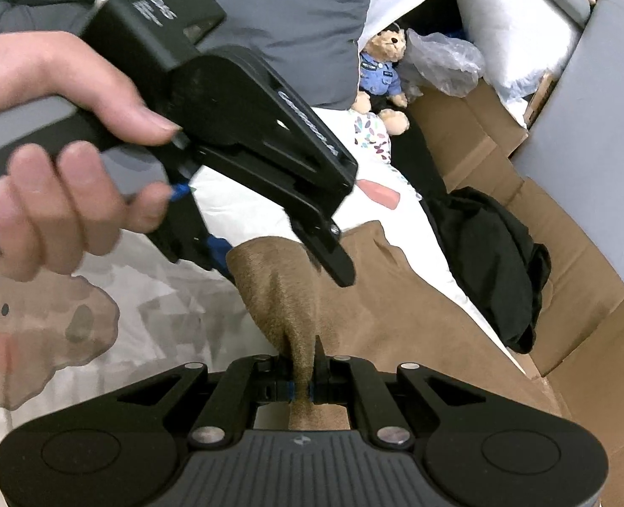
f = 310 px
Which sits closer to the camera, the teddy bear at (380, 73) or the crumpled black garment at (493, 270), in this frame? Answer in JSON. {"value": "crumpled black garment"}
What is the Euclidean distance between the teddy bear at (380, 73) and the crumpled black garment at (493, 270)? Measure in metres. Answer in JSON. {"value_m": 0.488}
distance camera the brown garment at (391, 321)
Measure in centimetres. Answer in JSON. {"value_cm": 31.3}
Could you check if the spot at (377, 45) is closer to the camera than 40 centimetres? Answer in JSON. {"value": false}
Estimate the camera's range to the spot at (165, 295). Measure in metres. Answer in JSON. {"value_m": 0.236}
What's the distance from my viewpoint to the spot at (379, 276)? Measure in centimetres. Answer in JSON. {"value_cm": 35.5}
